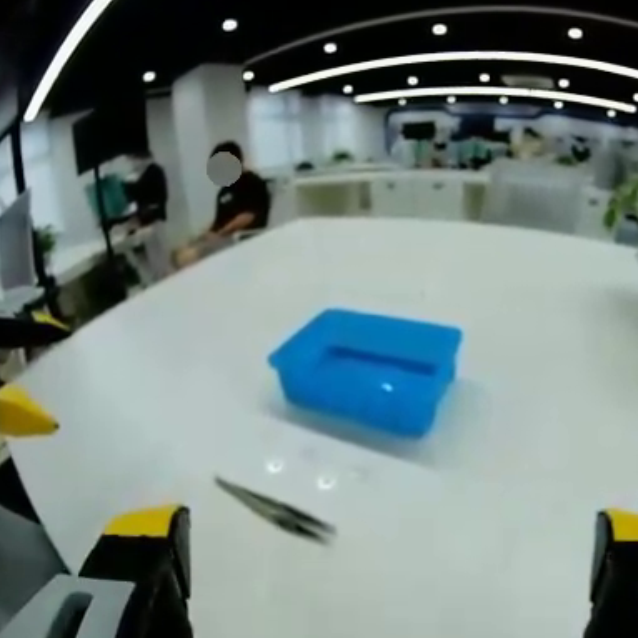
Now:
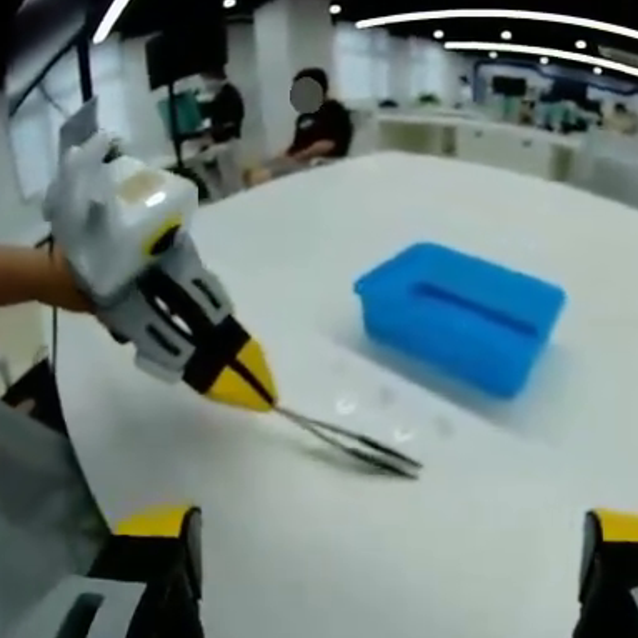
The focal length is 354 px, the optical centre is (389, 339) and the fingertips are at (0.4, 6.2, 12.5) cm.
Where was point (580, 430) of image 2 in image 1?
[495, 452]
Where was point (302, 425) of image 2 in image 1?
[235, 495]
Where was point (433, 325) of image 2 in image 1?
[343, 383]
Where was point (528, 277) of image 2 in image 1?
[426, 323]
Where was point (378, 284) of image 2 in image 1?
[290, 354]
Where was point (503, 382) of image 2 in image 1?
[413, 423]
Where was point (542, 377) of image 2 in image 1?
[453, 411]
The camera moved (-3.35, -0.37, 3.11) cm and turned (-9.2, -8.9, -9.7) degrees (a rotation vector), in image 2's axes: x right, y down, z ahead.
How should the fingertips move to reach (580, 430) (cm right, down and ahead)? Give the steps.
In image 1: (495, 452)
Lens distortion: too large to triangulate
Depth by eye ≈ 25.0 cm
Right of the camera ≈ 15.5 cm
Down from the camera ≈ 7.4 cm
Offset = (right, down, depth) − fingertips = (15.5, 7.4, 25.0) − (0.4, 6.2, 12.5) = (15.1, 1.2, 12.5) cm
Is that point where the fingertips would close? no
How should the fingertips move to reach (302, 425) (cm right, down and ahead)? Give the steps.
In image 1: (235, 495)
Lens distortion: too large to triangulate
Depth by eye ≈ 25.2 cm
Right of the camera ≈ -6.5 cm
Down from the camera ≈ 6.4 cm
Offset = (right, down, depth) − fingertips = (-6.5, 6.4, 25.2) − (0.4, 6.2, 12.5) = (-6.9, 0.2, 12.7) cm
Is that point where the fingertips would close? no
